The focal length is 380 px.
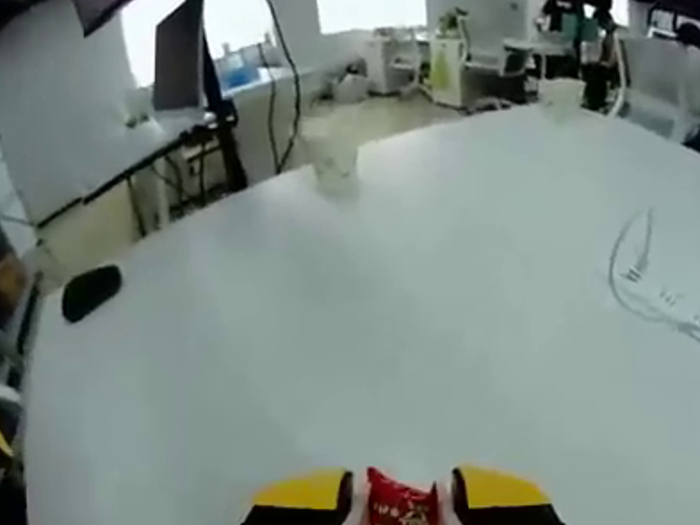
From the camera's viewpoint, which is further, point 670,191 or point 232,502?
point 670,191

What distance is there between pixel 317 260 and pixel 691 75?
5.979 feet

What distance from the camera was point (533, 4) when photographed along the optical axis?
4.416 metres

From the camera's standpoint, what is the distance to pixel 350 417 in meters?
0.235

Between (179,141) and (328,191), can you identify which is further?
(179,141)

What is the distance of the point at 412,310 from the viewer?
0.305 metres

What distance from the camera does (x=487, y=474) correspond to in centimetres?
9.0

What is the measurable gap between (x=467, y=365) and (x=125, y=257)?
485 mm

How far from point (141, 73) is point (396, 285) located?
432.0cm

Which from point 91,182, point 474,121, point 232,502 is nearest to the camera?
point 232,502

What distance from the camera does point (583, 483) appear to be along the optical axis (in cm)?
16.1

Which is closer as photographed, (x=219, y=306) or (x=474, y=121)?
(x=219, y=306)

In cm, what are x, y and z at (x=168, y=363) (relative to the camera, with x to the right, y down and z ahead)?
(-16.5, 8.6, 30.2)

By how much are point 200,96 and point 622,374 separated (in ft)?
2.250

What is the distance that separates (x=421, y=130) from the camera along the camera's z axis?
0.684 metres

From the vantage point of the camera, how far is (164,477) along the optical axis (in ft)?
0.697

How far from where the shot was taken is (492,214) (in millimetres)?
405

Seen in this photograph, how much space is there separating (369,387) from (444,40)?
390.9 centimetres

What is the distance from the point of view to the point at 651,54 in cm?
112.3

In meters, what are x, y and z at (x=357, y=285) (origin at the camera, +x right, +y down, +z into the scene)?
(0.006, 0.021, 0.342)

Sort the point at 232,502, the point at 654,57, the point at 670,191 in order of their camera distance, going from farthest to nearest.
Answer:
the point at 654,57 > the point at 670,191 > the point at 232,502

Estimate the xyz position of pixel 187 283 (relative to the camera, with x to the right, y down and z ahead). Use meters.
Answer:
(-0.182, 0.021, 0.395)

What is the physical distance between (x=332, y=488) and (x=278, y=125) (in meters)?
2.215
